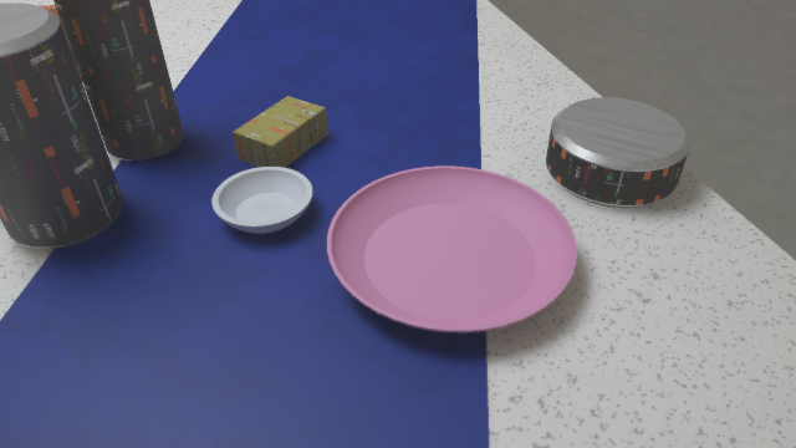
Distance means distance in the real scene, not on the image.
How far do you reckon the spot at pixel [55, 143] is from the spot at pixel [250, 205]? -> 11.2 cm.
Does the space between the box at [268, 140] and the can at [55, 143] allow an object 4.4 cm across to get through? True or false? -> True.
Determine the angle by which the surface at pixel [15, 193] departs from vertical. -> 0 deg.
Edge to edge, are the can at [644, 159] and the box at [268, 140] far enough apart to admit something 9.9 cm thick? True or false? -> True.
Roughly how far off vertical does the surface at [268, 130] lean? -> 90 deg.
